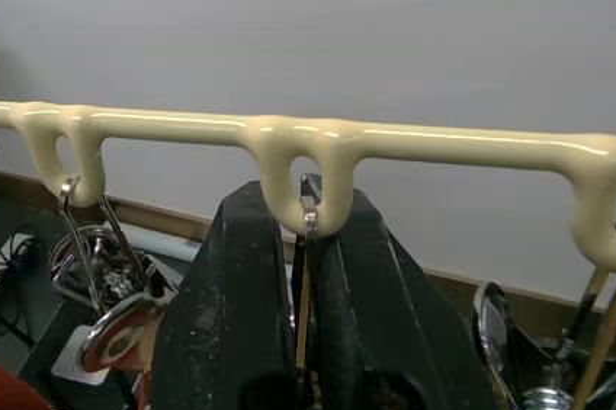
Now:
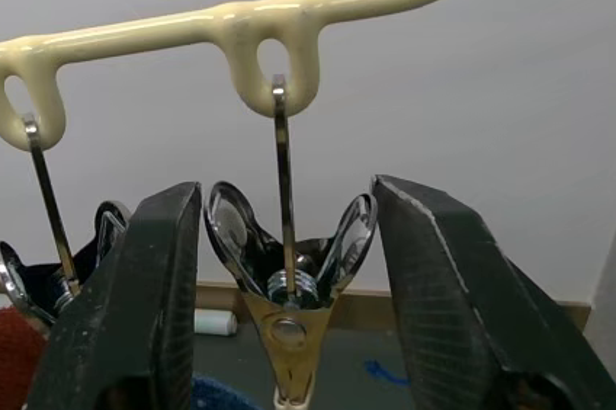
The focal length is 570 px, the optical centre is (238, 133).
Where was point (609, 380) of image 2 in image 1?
on the gripper
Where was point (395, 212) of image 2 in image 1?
on the gripper
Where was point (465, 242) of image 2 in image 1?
on the gripper
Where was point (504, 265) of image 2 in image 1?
on the gripper
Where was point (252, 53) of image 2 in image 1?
moved
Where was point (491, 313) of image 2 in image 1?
on the gripper
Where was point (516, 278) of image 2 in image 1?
on the gripper
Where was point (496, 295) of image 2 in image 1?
on the gripper
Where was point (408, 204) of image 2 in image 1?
on the gripper
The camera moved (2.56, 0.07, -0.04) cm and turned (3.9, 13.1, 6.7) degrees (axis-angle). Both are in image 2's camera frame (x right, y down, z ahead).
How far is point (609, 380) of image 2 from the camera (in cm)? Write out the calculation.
Match in image 1: it moves with the camera, so can't triangulate
Depth ≈ 6.1 cm
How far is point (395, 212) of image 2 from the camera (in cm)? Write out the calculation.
Match in image 1: it moves with the camera, so can't triangulate
Depth ≈ 9.4 cm
